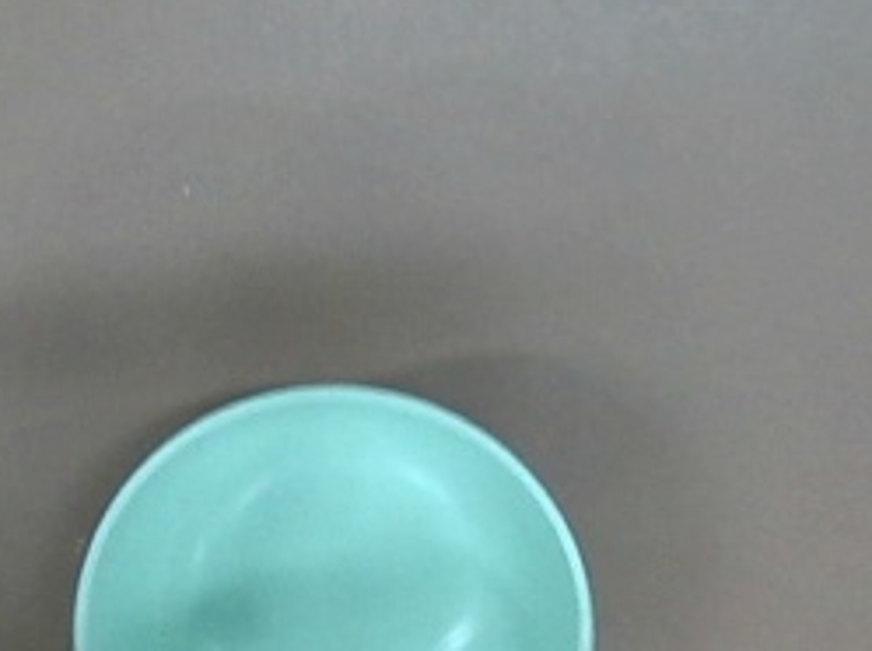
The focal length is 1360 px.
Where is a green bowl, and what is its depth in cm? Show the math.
Location: (337, 628)
Opposite edges: (75, 630), (590, 630)
Size in the image = 590 - 75 = 515 px
Physical size ~ 13.9 cm
Depth = focal length * physical size / size in the image = 1360 * 13.9 / 515 = 36.7 cm
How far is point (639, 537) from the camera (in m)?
0.40
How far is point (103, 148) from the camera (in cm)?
36.7
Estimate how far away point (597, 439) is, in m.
0.39
